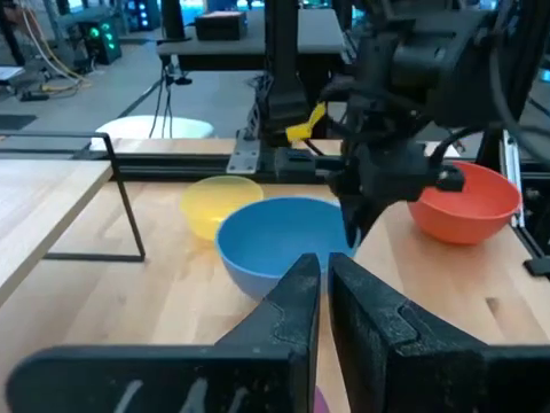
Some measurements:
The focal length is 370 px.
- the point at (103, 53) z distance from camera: 429 cm
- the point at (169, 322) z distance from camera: 41 cm
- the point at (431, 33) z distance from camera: 24 cm
